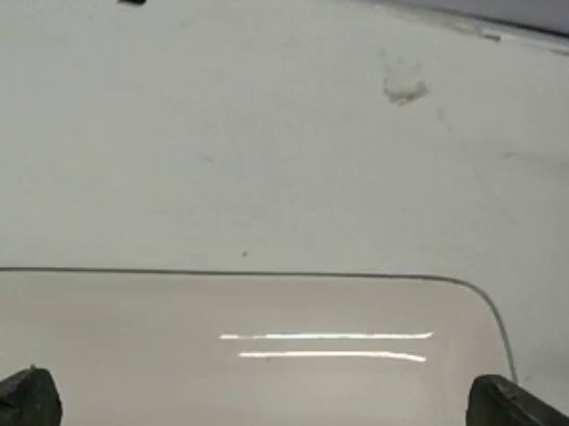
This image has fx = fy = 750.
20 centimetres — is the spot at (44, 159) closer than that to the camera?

no

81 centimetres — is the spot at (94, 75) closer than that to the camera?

yes

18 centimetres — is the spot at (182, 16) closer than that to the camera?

no

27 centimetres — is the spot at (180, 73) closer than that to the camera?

no

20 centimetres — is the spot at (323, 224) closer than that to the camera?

no

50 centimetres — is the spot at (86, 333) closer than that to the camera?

yes

